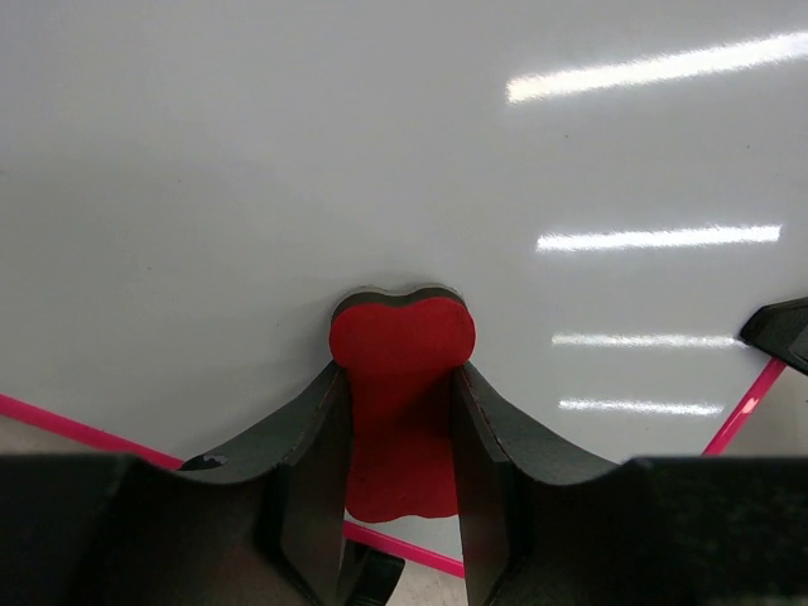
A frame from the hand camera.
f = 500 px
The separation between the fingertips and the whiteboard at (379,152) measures 0.062 m.
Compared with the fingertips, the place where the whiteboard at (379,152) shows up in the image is higher.
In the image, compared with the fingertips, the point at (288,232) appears higher.
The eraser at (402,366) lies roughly 0.017 m from the fingertips.
